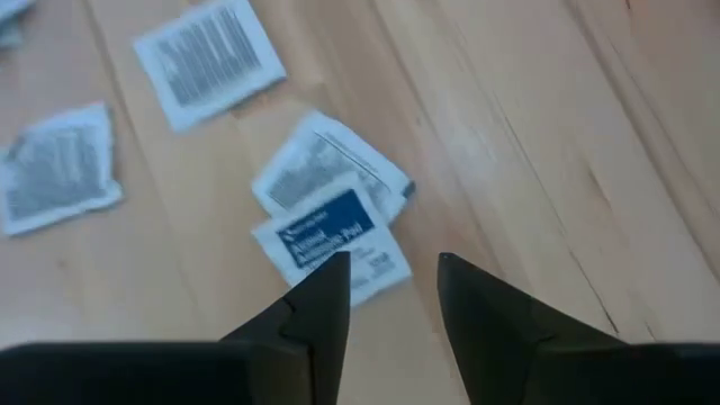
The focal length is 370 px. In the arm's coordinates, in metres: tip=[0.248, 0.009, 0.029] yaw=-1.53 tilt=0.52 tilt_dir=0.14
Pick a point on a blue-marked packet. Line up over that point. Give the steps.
Blue-marked packet: pixel (333, 224)
Where the gripper would land: (392, 265)
Gap right in the image ≈ -0.023 m
Gap up in the image ≈ 0.017 m
Image right, in the arm's axes = (cos(yaw), sin(yaw)) = (cos(-1.53), sin(-1.53)) = (0.041, -0.999)
Image up, in the arm's axes = (-sin(yaw), cos(yaw)) = (0.999, 0.041)
Move = gap right × image right + gap up × image up = -0.023 × (0.041, -0.999) + 0.017 × (0.999, 0.041) = (0.016, 0.024) m
Target = tip + move = (0.248, 0.009) + (0.016, 0.024) = (0.264, 0.033) m
Length of the move = √(0.016² + 0.024²) = 0.029 m
Lined up before the move (within 0.02 m)? 0.029 ≥ 0.02, so no
